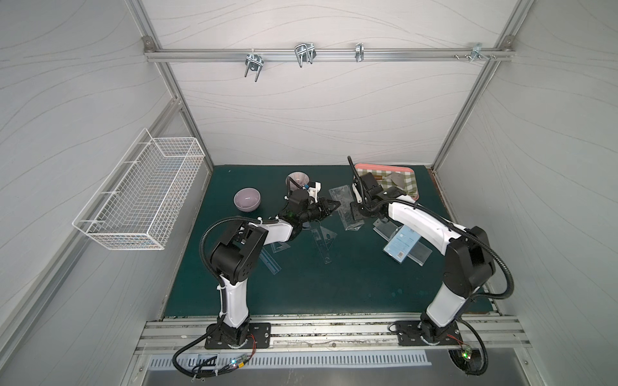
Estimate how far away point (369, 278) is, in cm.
89.4
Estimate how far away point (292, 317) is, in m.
0.812
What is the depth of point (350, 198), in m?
0.931
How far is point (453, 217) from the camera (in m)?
1.095
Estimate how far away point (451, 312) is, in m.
0.582
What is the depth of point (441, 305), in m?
0.603
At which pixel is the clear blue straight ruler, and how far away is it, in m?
(269, 262), 0.907 m
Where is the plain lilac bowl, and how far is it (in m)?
(246, 199), 1.065 m
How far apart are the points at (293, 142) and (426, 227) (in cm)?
76.9
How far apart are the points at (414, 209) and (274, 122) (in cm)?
74.0
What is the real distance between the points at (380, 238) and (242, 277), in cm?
64.2
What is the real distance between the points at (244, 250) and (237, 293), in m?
0.131
